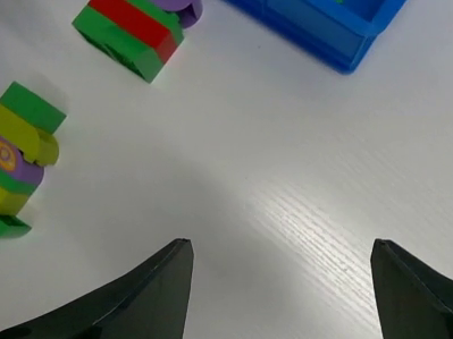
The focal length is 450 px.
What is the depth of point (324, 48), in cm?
35.2
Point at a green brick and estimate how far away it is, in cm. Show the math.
Pixel: (126, 49)
Edge pixels: (78, 17), (158, 71)
Size in pixels = √((158 - 78)² + (71 - 17)²) = 97 px
Real size ≈ 6.9 cm
Depth = focal length · real size / size in pixels = 450 · 6.9 / 97 = 32.0 cm
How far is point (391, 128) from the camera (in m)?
0.364
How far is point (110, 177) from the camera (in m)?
0.348
